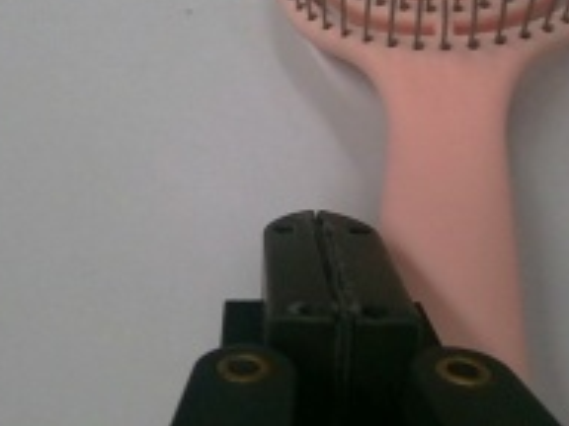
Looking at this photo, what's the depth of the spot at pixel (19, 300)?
~134 millimeters

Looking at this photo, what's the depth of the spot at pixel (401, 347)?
~76 millimeters

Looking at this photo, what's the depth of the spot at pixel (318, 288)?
~82 millimeters

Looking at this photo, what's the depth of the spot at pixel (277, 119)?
~141 millimeters

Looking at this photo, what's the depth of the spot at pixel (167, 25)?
~153 millimeters

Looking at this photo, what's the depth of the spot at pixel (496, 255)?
~93 millimeters

